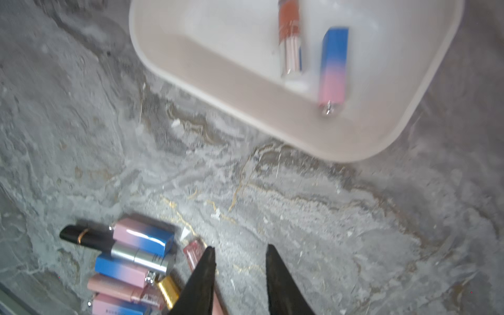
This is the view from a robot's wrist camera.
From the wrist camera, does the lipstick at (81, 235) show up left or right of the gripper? Confirmed: left.
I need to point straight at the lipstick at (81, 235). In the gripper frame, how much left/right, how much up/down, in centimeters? Move the gripper 21.4 cm to the left and 10.5 cm down.
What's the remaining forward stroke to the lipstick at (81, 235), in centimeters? I'd say 10.0 cm.
